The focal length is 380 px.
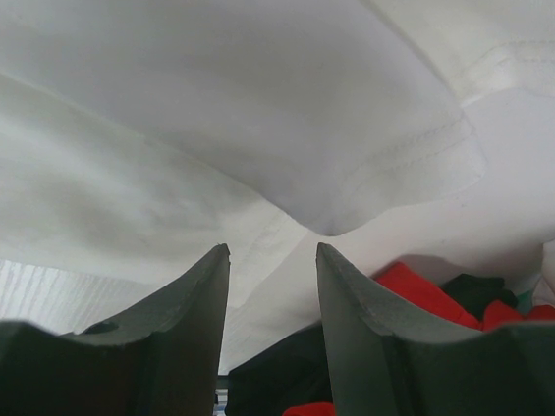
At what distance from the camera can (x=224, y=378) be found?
13.72 inches

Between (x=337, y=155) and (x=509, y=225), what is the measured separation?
5.70 inches

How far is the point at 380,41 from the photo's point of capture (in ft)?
0.366

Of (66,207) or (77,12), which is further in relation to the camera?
(66,207)

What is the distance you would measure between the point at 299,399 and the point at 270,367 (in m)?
0.039

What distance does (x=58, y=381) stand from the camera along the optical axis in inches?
1.63

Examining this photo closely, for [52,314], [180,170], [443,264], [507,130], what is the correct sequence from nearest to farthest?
[180,170] < [507,130] < [52,314] < [443,264]

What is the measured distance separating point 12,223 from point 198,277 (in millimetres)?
82

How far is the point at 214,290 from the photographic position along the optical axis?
0.118 meters

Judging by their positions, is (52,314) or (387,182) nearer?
(387,182)

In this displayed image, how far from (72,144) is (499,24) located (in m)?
0.140

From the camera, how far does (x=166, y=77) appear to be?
4.09 inches

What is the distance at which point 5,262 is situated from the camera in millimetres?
164

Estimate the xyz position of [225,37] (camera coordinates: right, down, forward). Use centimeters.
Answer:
(-1.3, -4.4, 9.9)

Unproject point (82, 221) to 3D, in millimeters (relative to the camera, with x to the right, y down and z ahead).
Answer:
(-76, 5, 147)

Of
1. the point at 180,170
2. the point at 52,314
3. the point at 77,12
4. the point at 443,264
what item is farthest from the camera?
the point at 443,264

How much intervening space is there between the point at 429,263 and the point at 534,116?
0.386ft

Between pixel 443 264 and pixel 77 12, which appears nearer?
pixel 77 12

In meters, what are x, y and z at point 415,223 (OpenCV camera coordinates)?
(0.074, 0.008, 0.206)

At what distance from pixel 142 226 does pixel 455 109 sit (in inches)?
5.09

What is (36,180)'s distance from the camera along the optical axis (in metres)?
0.130

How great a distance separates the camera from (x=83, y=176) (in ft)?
0.432

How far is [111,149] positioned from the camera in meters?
0.123
